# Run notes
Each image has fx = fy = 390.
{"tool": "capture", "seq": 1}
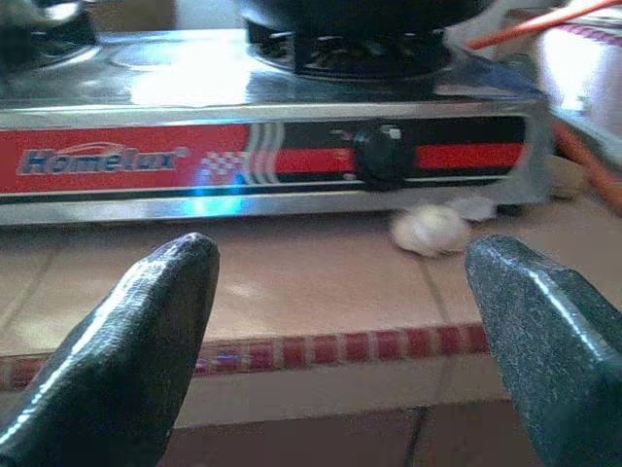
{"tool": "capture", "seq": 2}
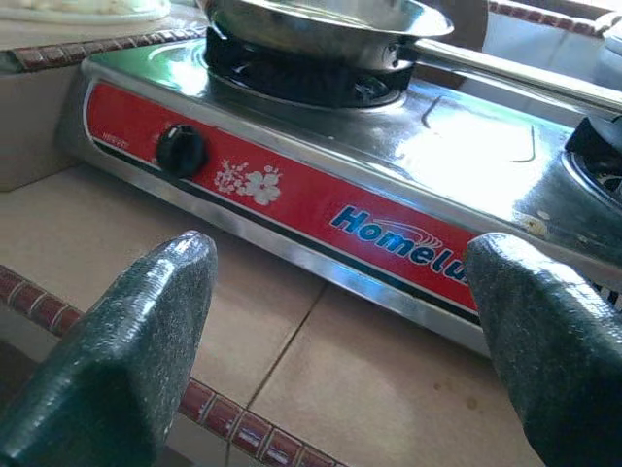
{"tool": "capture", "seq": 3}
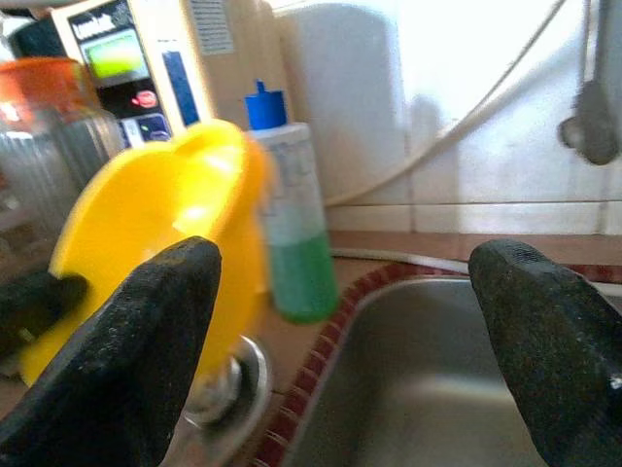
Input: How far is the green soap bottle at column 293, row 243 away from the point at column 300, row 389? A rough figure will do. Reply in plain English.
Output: About 0.11 metres, straight-line.
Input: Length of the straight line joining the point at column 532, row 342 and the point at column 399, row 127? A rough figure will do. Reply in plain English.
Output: Best guess: 0.39 metres.
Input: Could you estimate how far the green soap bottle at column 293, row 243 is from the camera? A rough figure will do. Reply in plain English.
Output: Around 0.32 metres.
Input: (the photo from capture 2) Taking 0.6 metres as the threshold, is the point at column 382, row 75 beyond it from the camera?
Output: No.
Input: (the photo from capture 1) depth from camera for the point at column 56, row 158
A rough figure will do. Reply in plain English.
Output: I'd say 0.29 metres.
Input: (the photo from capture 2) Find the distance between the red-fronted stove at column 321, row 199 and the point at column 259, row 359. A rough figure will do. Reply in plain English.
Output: My estimate is 0.12 metres.
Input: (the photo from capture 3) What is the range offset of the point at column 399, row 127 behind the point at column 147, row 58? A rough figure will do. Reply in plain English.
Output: The point at column 399, row 127 is 0.13 metres farther back.
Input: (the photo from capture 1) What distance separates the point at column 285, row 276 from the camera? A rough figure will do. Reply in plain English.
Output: 0.28 metres, roughly.
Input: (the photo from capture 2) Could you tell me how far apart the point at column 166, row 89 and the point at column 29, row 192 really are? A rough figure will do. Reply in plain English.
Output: About 0.15 metres, straight-line.
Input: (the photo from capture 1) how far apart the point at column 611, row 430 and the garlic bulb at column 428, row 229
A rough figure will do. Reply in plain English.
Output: Around 0.23 metres, point to point.
